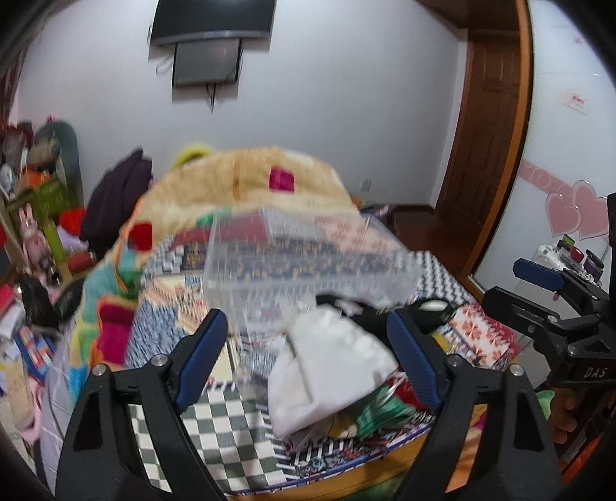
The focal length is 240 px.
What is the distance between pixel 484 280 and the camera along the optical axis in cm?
114.2

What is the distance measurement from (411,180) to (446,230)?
588 millimetres

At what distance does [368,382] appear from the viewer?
0.14 metres

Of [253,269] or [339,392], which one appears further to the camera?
[253,269]

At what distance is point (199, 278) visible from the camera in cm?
31.0

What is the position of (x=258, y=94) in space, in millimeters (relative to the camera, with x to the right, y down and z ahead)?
(-310, -958, 1229)

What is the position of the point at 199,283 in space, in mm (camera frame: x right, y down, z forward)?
(-151, 48, 303)

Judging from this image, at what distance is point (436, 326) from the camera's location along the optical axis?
18.8 centimetres

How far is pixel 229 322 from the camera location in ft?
0.78

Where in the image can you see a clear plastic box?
[308,254]

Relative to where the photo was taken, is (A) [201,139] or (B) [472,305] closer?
(B) [472,305]

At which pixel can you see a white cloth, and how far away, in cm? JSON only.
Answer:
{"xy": [331, 366], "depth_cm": 14.4}

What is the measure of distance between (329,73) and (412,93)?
754 mm

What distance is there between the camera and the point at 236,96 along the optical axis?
1191 millimetres

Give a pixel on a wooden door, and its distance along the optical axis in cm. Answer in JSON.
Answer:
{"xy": [485, 127], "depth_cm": 139.8}

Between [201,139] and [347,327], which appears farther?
[201,139]

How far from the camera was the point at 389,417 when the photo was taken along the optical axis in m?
0.13

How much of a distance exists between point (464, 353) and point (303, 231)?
39.8 cm

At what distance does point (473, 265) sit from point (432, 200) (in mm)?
1228

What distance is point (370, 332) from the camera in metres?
0.20
